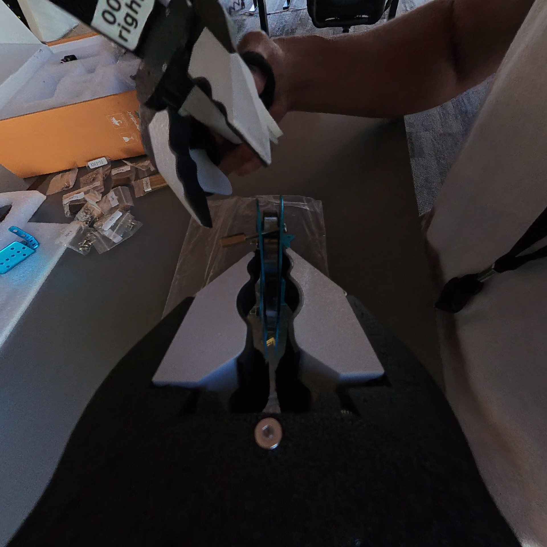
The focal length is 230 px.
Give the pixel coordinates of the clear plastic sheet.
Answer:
(234, 214)

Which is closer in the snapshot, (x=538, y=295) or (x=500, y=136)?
(x=538, y=295)

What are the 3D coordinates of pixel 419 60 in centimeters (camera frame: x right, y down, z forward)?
(16.9, -24.6, 26.6)

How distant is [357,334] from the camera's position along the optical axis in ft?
0.257

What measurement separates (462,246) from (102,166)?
51.1 centimetres

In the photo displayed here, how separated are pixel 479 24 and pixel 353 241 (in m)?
0.256

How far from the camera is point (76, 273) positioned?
286mm

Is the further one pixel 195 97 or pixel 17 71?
pixel 17 71

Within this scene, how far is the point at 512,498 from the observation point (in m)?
0.144

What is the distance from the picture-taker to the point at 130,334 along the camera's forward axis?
0.779 ft

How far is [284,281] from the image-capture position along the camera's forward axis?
0.136 meters

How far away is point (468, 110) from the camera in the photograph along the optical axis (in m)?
1.564

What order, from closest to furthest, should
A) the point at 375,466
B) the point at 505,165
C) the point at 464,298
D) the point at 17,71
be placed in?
the point at 375,466
the point at 505,165
the point at 464,298
the point at 17,71

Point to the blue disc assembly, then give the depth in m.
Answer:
[270,266], 0.129 m

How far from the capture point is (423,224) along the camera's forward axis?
0.882 ft

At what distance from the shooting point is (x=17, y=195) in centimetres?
34.8

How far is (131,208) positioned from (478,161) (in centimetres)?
39.8

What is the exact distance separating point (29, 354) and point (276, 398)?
263 mm

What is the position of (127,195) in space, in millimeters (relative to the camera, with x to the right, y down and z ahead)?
(-213, -113, 335)
